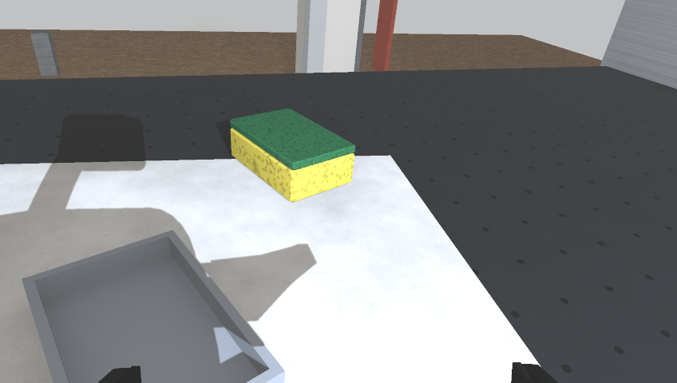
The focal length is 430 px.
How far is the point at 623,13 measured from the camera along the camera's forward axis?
2.395 ft

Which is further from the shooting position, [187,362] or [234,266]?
[234,266]

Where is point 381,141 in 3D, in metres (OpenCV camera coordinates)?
(0.039, -0.046, 0.399)

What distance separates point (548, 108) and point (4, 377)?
0.557 m

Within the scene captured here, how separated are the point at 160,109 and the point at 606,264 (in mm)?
391

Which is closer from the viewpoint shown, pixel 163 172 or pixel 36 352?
pixel 36 352

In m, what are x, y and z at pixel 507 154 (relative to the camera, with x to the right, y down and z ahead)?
(0.155, -0.034, 0.399)

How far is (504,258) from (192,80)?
403mm

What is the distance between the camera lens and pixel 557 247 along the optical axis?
278 mm

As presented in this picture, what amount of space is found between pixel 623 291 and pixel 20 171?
392 mm

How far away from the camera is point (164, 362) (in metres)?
0.178

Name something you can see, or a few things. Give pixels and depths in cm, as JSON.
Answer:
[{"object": "tray", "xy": [144, 319], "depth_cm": 19.6}, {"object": "sponge", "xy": [292, 153], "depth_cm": 29.0}]

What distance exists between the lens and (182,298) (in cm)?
20.9

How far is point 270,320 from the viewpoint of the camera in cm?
20.6

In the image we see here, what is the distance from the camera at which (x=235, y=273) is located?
0.231 metres

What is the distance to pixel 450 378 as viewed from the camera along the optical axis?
0.186 metres

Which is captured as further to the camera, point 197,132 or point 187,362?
point 197,132

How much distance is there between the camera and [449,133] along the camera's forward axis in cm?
43.1
